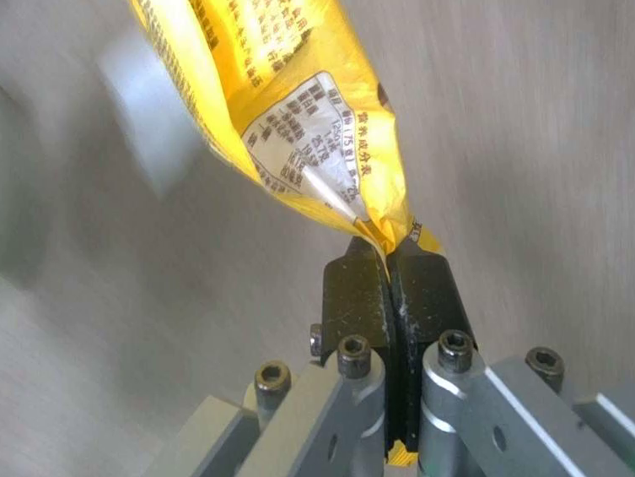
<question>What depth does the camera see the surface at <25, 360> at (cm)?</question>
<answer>Estimated at 51.4 cm.</answer>
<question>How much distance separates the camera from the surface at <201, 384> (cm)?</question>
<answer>Its depth is about 41.6 cm.</answer>
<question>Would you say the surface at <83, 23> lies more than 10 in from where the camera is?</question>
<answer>yes</answer>
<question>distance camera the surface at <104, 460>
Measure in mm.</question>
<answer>Around 446 mm.</answer>
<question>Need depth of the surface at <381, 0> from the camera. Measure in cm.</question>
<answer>40.6 cm from the camera.</answer>
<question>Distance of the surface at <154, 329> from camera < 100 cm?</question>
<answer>yes</answer>
